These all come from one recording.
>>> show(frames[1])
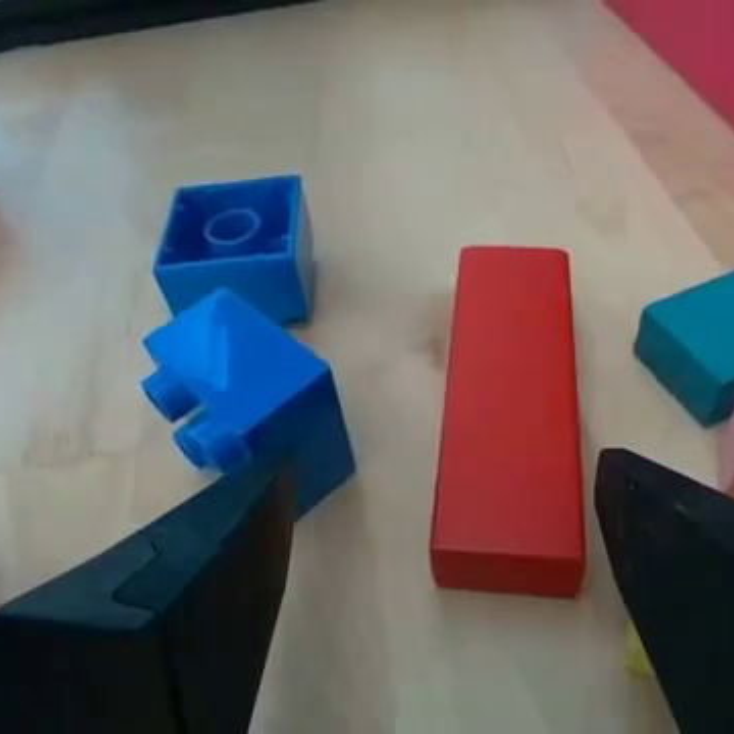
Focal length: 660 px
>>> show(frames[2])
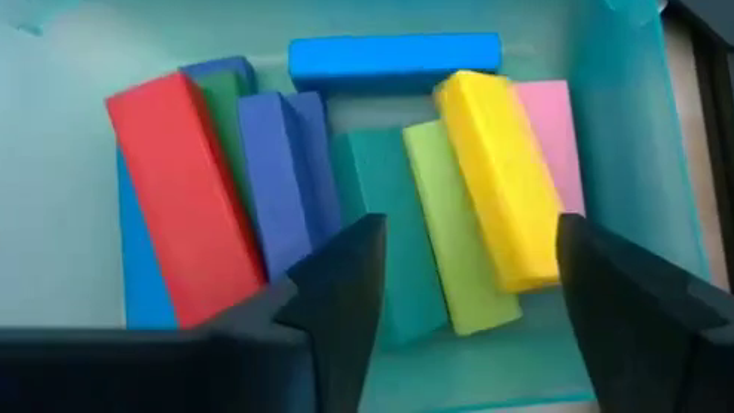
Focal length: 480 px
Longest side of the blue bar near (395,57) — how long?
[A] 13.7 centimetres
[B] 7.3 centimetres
[B] 7.3 centimetres
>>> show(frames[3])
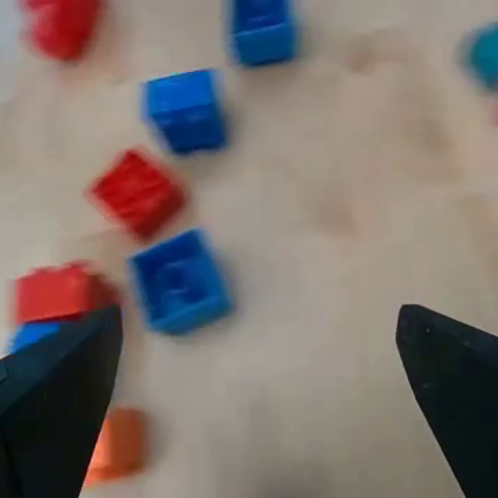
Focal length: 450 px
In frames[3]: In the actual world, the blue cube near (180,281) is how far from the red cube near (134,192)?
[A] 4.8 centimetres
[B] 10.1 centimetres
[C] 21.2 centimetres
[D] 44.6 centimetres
[A] 4.8 centimetres
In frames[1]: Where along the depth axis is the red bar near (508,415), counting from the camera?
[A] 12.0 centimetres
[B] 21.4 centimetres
[A] 12.0 centimetres
